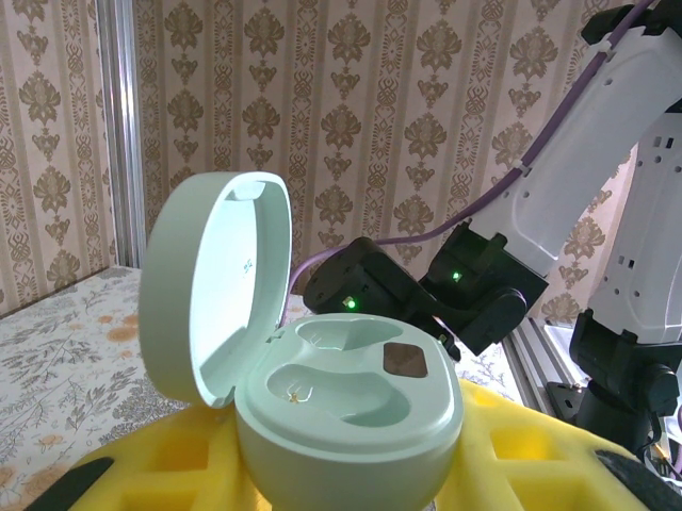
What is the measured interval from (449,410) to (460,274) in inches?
10.42

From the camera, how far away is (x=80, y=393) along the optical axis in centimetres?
44.7

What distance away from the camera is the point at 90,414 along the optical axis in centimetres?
41.9

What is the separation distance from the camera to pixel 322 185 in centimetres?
73.1

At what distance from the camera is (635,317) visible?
364 mm

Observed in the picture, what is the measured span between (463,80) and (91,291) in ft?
2.260

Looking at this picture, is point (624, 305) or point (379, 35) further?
point (379, 35)

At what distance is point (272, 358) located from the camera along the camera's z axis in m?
0.078

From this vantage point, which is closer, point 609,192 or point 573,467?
point 573,467

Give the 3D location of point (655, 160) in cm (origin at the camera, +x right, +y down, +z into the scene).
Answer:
(25.9, -8.0, 34.2)

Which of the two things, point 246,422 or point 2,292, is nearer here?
point 246,422

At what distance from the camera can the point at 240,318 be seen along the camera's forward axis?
9.3cm

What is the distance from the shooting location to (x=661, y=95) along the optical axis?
0.291 m

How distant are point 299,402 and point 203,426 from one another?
1.7 cm

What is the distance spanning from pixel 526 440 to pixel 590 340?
1.318ft

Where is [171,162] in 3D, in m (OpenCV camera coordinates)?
(-0.323, -0.175, 0.769)

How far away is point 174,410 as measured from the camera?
1.431 feet

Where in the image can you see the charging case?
(352, 426)
